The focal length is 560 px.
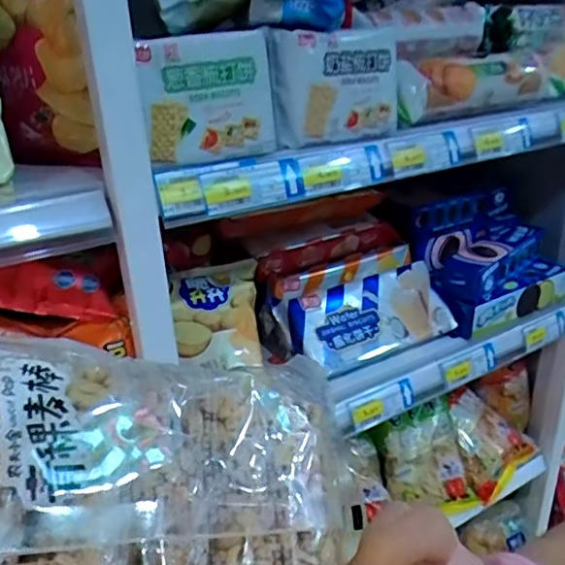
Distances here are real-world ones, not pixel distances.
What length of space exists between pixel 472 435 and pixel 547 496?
0.792 ft

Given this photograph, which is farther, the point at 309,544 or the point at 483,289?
the point at 483,289

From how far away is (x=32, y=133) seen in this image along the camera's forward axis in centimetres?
48.3

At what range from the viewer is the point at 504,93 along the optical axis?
64.5 centimetres

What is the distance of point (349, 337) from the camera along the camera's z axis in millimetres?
704

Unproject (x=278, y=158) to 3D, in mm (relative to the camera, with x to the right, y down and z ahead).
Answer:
(-4, -111, 506)

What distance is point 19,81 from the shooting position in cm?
46.1

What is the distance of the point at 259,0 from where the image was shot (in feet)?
1.56

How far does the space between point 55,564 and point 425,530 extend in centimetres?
13.2

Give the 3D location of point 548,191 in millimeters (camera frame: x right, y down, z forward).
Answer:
(400, -136, 848)

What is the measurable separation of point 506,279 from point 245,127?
19.48 inches

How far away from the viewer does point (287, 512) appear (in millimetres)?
194

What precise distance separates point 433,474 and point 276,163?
1.898 feet

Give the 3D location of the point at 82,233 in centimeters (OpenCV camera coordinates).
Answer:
(-16.0, -3.9, 45.0)

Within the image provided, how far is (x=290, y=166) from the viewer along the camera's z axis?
50.8cm

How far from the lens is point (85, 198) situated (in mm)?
442

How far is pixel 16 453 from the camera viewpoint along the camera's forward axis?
0.14 metres

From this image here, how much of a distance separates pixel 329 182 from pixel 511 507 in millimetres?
759

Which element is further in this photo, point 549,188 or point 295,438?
point 549,188

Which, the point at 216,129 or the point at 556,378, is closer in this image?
the point at 216,129

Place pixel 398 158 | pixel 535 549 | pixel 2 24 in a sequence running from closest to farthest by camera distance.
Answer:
pixel 535 549, pixel 2 24, pixel 398 158

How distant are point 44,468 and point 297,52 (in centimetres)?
43.5

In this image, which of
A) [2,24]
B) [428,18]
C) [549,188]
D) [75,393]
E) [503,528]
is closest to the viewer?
[75,393]
